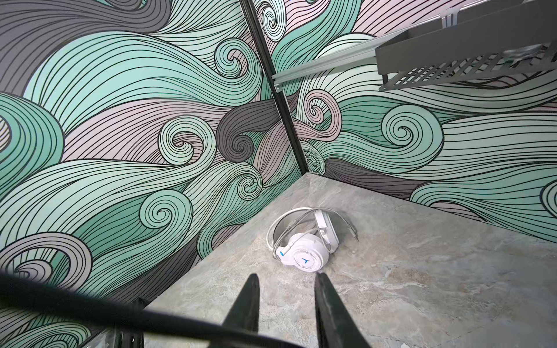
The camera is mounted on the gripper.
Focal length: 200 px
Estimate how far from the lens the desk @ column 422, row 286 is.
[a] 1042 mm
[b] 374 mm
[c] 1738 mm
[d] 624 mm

[b] 374 mm

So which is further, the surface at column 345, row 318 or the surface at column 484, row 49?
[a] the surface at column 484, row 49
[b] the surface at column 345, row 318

[a] the surface at column 484, row 49

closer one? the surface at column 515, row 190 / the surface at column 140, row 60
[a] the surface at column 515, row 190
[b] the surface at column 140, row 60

[a] the surface at column 515, row 190

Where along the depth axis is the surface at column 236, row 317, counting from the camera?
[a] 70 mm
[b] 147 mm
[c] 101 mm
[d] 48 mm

[a] 70 mm

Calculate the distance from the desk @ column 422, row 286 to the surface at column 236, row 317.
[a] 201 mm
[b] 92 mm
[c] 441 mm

[c] 441 mm

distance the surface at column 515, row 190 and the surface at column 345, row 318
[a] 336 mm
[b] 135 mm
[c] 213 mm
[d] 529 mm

[d] 529 mm

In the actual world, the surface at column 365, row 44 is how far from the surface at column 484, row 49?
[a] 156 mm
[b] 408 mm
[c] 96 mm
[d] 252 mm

[d] 252 mm

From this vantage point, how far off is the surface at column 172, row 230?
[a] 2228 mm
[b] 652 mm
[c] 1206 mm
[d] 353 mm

[b] 652 mm

